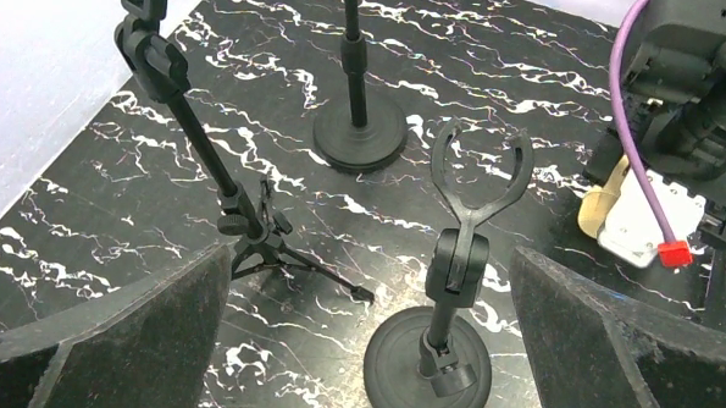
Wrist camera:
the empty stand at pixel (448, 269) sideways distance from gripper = 2.9 centimeters to the right
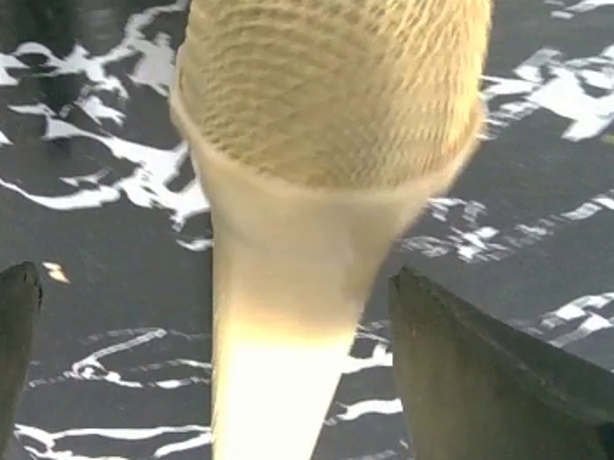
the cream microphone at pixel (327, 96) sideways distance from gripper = 1.8 centimeters to the right
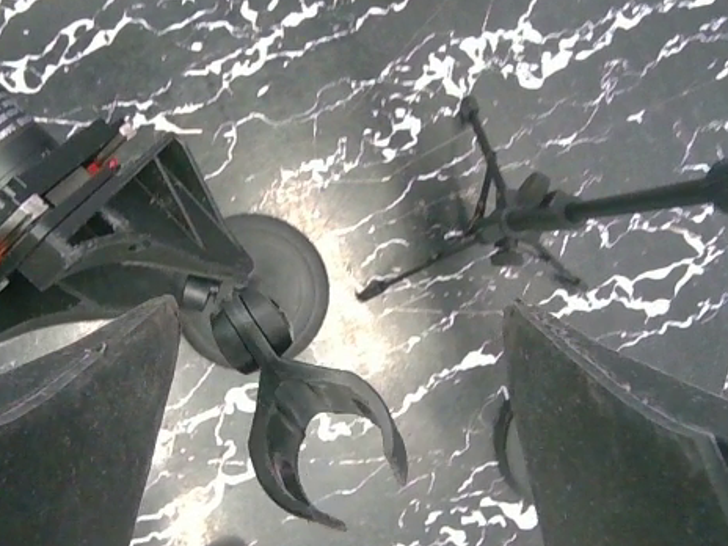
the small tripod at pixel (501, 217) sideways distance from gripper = 10.3 centimeters to the right
